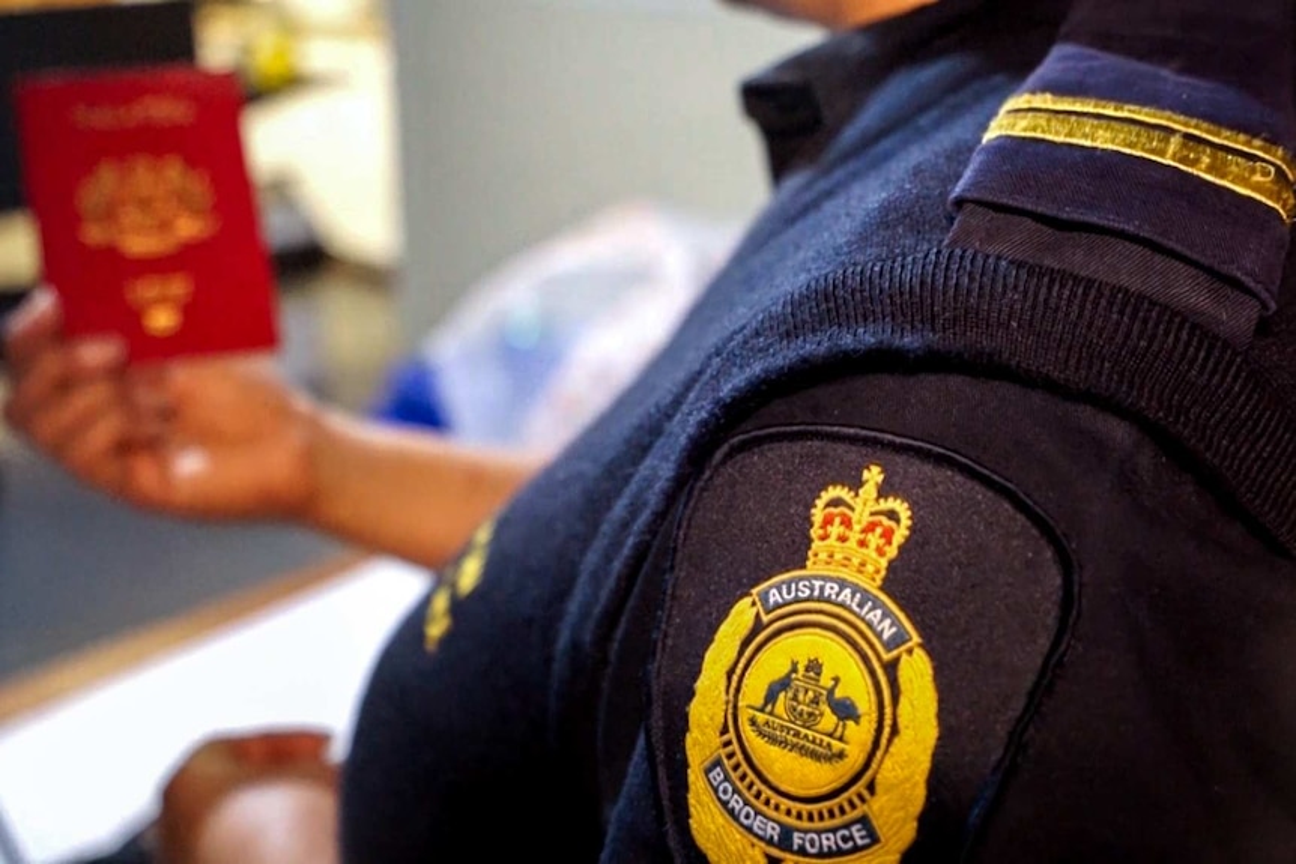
> Please report the distance between the lens and the blurred plastic bag at (558, 328). In m, please. Round it. Return JSON.
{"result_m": 1.23}
> Between the gold passport emblem at (146, 206) and the gold crown emblem at (857, 529), which is further from where the shot was taken? Return JSON.
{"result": "gold passport emblem"}
> How long is the passport cover at (146, 208) in m? Round it. Return JSON.
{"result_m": 0.12}
